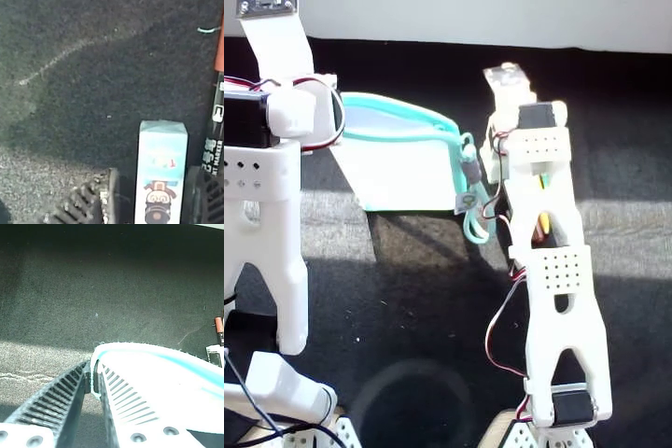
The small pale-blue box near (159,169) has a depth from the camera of 12.6 cm.
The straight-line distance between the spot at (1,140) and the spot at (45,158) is 1.8 cm.
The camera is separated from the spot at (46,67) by 14.1 cm.
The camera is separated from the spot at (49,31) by 13.8 cm.
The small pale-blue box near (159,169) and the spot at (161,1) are 5.9 cm apart.
